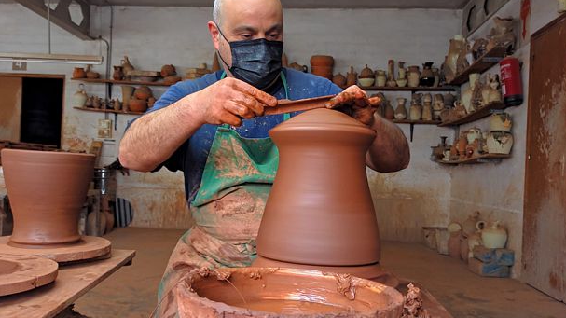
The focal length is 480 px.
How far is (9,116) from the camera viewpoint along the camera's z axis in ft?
27.2

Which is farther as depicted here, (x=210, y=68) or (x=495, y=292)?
(x=210, y=68)

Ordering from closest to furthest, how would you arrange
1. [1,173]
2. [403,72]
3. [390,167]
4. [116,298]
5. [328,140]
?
[328,140]
[390,167]
[116,298]
[1,173]
[403,72]

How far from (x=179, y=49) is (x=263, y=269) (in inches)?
303

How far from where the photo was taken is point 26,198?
2.29m

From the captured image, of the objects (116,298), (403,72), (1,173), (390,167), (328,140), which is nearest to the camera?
(328,140)

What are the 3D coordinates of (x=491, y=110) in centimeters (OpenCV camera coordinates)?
(249, -58, 586)

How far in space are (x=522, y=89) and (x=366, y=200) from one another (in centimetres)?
478

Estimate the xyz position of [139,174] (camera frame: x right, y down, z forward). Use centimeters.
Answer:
(-245, 27, 821)

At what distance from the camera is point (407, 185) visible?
792 centimetres

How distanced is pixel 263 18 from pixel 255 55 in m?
0.15

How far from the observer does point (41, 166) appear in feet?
7.41

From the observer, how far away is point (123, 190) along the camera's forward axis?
27.0ft

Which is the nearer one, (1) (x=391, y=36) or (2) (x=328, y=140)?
(2) (x=328, y=140)

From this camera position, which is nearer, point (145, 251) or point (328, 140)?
point (328, 140)

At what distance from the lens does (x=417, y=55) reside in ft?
26.0

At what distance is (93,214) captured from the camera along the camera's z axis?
23.3 ft

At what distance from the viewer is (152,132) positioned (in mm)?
1751

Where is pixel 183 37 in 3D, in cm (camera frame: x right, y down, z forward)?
(-170, -207, 824)

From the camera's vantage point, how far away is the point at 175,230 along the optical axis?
318 inches

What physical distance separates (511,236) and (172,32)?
239 inches

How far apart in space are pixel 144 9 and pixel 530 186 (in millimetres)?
6548

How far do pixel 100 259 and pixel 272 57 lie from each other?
4.47 feet
